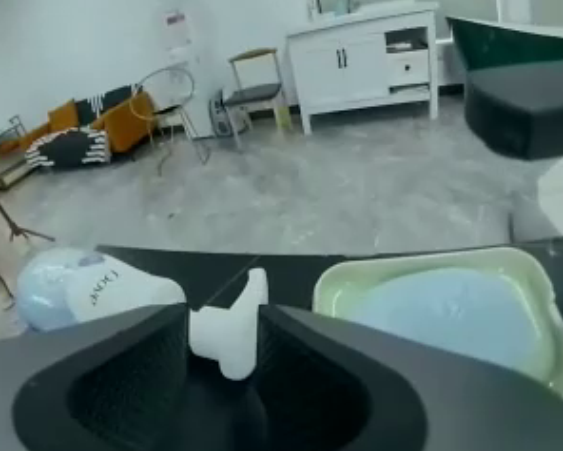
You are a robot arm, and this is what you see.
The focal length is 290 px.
- Where along the depth axis is pixel 282,58, counting from the camera? Measure in m. A rough figure will do. Answer in a sentence.
- Pixel 282,58 sits about 2.2 metres away.
- Which of these two is further from the camera: pixel 65,10, pixel 27,99? Answer in a sentence.
- The farther one is pixel 27,99.
- Which has the larger distance to the camera, pixel 337,200 or pixel 120,42? Tell me briefly.
- Looks like pixel 120,42.
